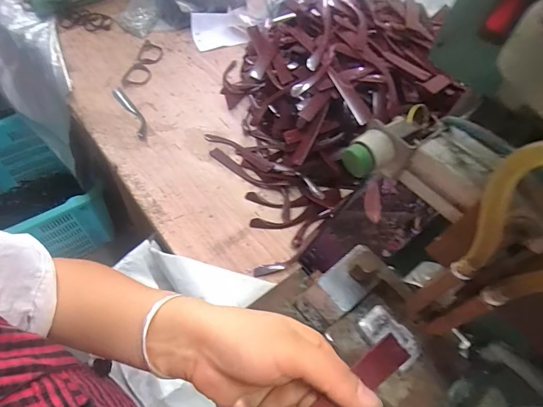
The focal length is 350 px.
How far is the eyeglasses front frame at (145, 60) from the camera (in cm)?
72.2
